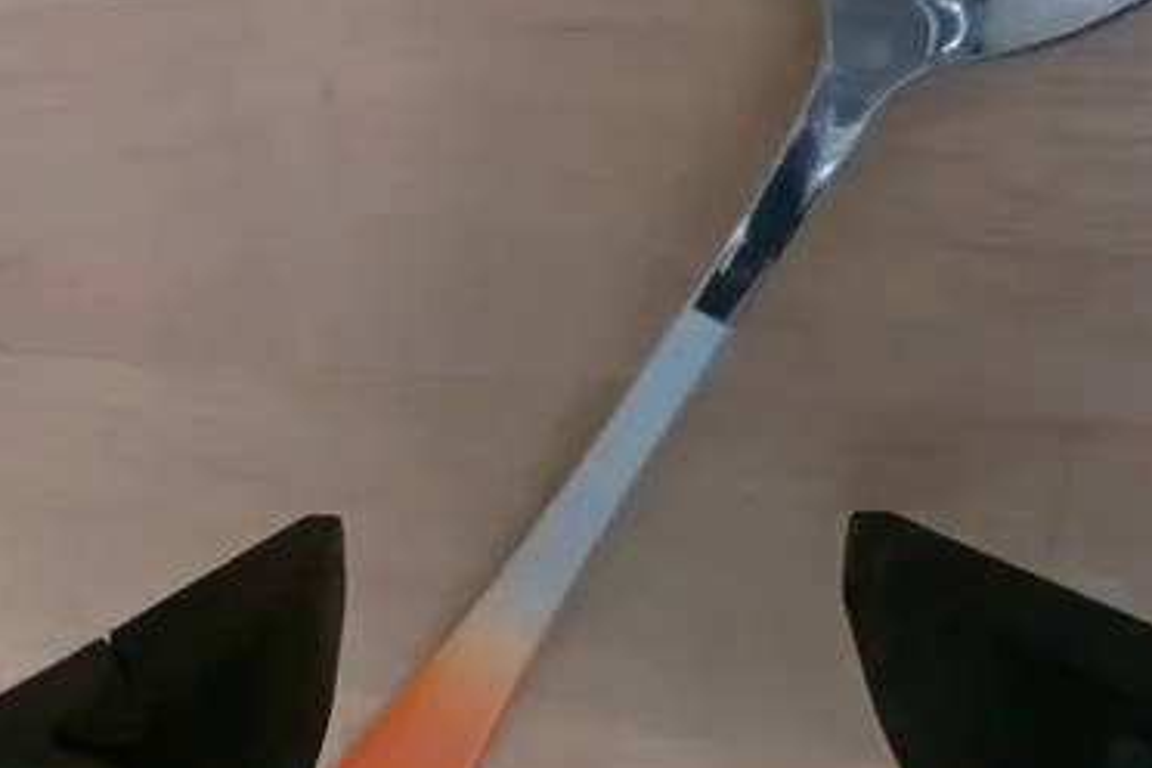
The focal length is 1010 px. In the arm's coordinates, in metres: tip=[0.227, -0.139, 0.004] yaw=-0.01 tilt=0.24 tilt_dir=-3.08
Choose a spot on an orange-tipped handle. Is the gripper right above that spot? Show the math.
Orange-tipped handle: pixel (720, 326)
Spot straight below the gripper: (606, 497)
Error right in the image ≈ 0.012 m
Error up in the image ≈ 0.023 m
Image right, in the arm's axes = (cos(yaw), sin(yaw)) = (cos(-0.01), sin(-0.01)) = (1.000, -0.010)
Image up, in the arm's axes = (-sin(yaw), cos(yaw)) = (0.010, 1.000)
Move = error right · image right + error up · image up = 0.012 · (1.000, -0.010) + 0.023 · (0.010, 1.000) = (0.012, 0.023) m
New position = tip + move = (0.227, -0.139) + (0.012, 0.023) = (0.239, -0.116) m
Distance to move = √(0.012² + 0.023²) = 0.026 m
Lined up (within 0.02 m)? 0.026 ≥ 0.02, so no
